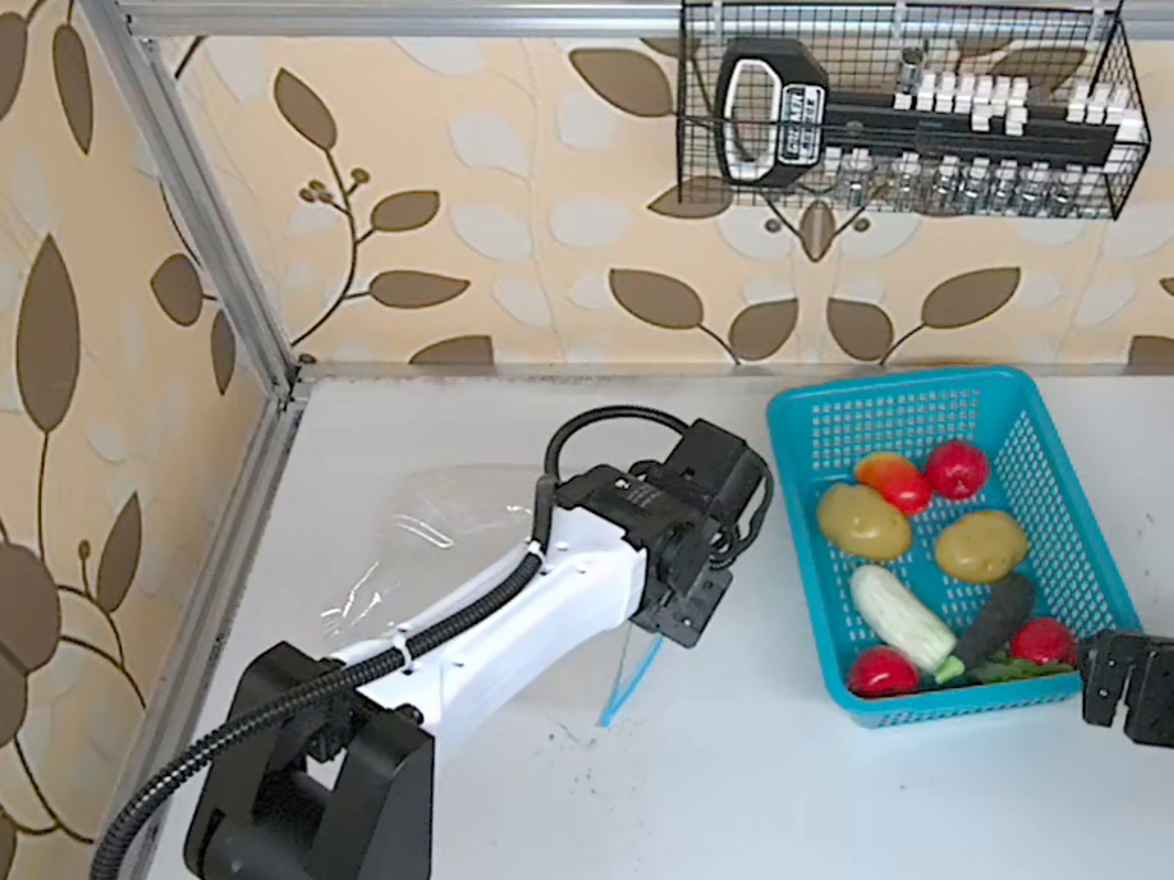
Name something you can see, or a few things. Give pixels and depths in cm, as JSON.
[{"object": "black handled tool", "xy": [778, 113], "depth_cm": 84.7}]
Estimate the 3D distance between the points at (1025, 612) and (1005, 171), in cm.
38.3
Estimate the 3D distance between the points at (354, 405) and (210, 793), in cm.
77.6
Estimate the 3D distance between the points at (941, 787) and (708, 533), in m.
0.358
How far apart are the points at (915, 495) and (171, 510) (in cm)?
68.7
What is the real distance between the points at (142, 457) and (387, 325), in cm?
29.7
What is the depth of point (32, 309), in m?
0.850
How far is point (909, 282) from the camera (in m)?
1.172
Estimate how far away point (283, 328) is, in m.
1.230
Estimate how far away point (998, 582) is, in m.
1.030
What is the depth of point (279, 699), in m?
0.480
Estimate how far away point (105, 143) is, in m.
0.934
